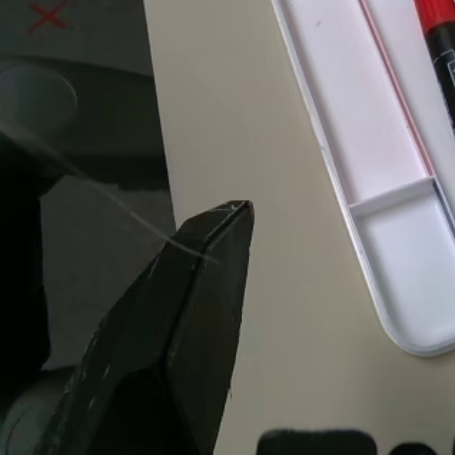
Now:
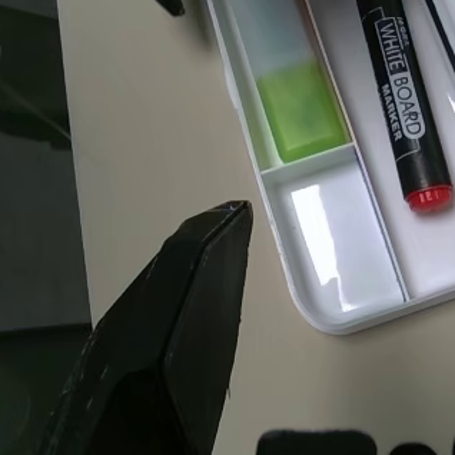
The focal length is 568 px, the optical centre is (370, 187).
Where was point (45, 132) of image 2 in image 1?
[112, 176]
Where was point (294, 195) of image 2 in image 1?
[378, 226]
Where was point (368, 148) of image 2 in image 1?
[446, 180]
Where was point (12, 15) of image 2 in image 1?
[89, 68]
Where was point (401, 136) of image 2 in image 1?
out of view
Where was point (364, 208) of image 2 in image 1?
[444, 236]
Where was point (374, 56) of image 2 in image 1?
[447, 95]
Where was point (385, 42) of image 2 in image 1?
out of view
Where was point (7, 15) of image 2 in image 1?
[85, 68]
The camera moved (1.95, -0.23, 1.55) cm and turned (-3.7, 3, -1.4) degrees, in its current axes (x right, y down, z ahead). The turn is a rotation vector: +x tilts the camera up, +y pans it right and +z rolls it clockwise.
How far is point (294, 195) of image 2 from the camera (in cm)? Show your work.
In image 1: (378, 226)
Lens distortion: small
Without the rotation = (378, 226) rotated by (3.7, -3, 1.4) degrees = (348, 189)
Disparity in x = 348 - 294 = 54 px
Pixels from centre = 348 - 370 = -22 px
Depth = (focal length · move right - pixels from centre · move ahead) / disparity = (568 · 1.95 - (-22) · 1.55) / 54 = (1107.6 - (-34.1)) / 54 = 1141.7 / 54 = 21.1 cm
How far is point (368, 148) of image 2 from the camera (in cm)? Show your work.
In image 1: (446, 180)
Lens distortion: small
Without the rotation = (446, 180) rotated by (3.7, -3, 1.4) degrees = (417, 145)
Disparity in x = 417 - 368 = 49 px
Pixels from centre = 417 - 370 = 47 px
Depth = (focal length · move right - pixels from centre · move ahead) / disparity = (568 · 1.95 - 47 · 1.55) / 49 = (1107.6 - 72.85) / 49 = 1034.75 / 49 = 21.1 cm
